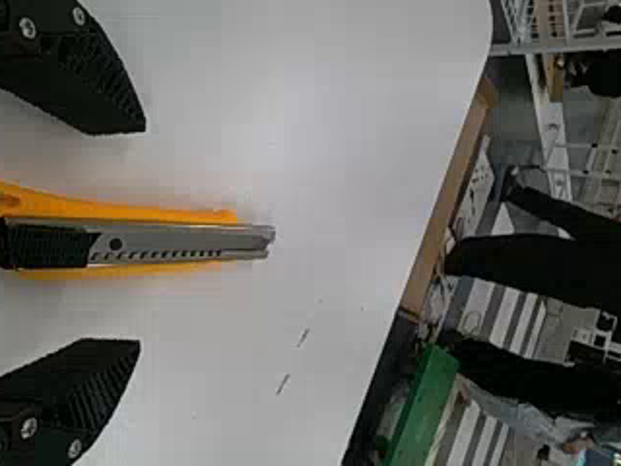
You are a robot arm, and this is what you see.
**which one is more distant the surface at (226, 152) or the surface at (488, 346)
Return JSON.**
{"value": "surface at (488, 346)"}

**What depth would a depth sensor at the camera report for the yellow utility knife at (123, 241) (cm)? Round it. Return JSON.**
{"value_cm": 17}

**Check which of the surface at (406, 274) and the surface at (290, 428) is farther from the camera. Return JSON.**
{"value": "surface at (406, 274)"}

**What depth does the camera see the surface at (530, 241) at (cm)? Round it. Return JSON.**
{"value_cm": 237}

